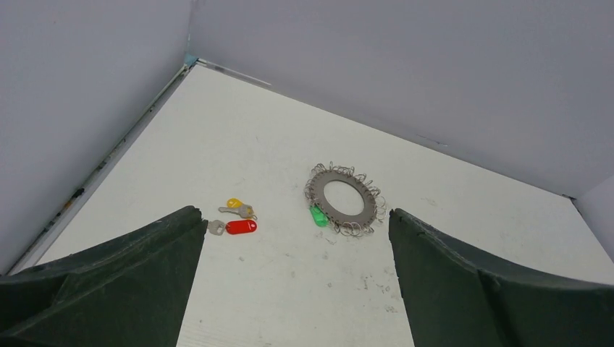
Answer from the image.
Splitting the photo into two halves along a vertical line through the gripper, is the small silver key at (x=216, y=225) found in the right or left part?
left

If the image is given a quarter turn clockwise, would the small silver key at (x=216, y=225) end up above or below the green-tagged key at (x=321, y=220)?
above

